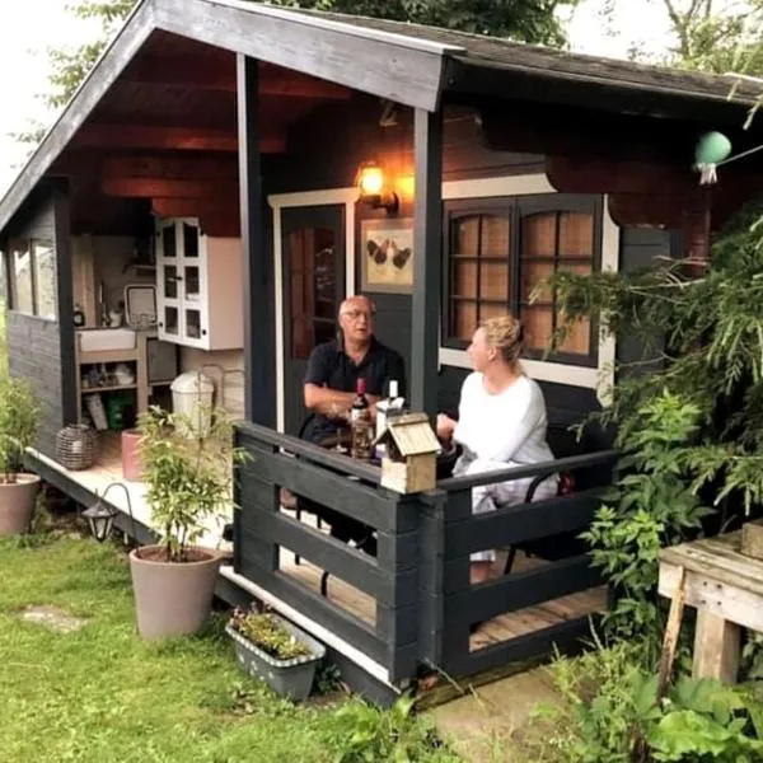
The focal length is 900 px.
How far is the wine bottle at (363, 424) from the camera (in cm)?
355.2
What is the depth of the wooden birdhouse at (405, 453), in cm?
269.3
